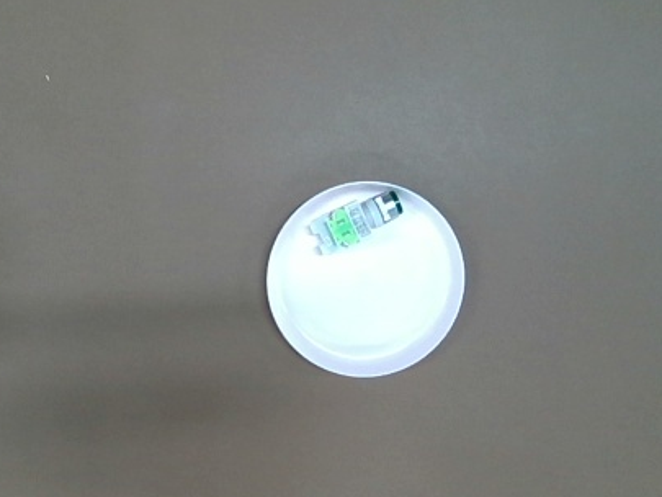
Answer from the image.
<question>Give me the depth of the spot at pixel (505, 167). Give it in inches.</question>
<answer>around 24.2 in</answer>
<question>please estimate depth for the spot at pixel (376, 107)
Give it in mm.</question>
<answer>around 603 mm</answer>
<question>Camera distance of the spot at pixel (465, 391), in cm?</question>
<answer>around 62.7 cm</answer>
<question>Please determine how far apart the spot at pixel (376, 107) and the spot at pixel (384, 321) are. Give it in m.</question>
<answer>around 0.201 m</answer>
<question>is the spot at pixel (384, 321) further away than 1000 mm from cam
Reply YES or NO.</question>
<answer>NO</answer>
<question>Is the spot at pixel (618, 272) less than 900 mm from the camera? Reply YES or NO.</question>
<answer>YES</answer>
